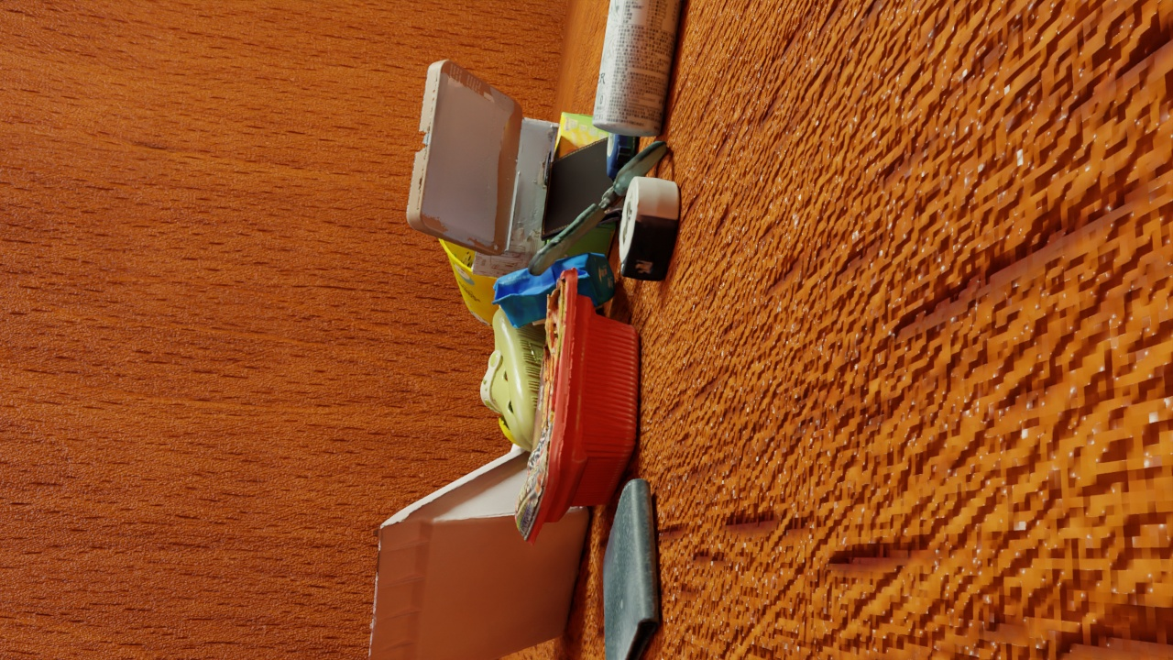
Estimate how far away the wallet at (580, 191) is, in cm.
88.2
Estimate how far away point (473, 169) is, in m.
0.881
